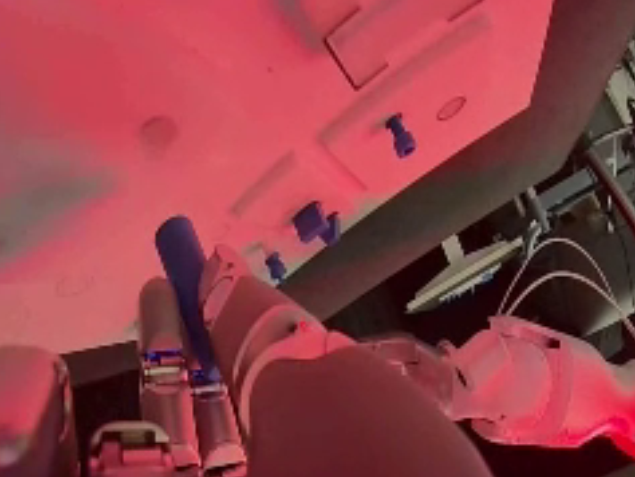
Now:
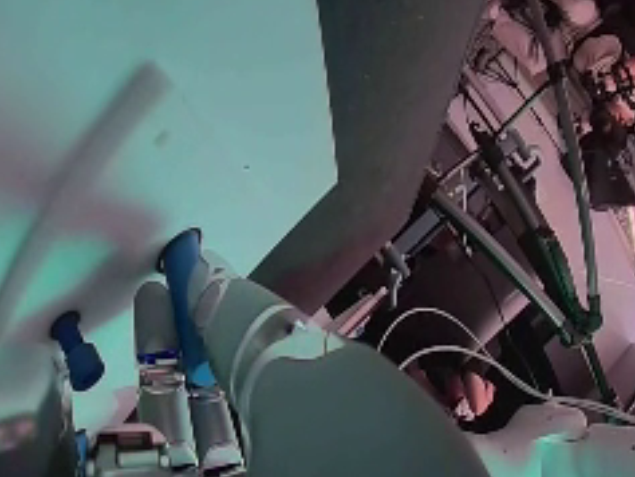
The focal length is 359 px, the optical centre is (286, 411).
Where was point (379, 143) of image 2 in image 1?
[559, 91]
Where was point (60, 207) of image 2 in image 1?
[431, 58]
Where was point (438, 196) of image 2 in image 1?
[592, 155]
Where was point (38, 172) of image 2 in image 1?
[433, 37]
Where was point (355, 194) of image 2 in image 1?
[534, 124]
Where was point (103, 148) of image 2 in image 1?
[458, 41]
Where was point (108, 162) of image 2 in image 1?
[459, 48]
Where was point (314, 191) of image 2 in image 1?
[514, 110]
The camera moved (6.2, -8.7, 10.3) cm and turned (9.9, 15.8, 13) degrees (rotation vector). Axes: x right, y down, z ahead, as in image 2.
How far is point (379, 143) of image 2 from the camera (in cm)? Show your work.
Match in image 1: (559, 91)
Lens distortion: too large to triangulate
Estimated depth: about 22.9 cm
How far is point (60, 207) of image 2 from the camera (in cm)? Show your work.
Match in image 1: (431, 58)
Lens distortion: too large to triangulate
Estimated depth: about 8.2 cm
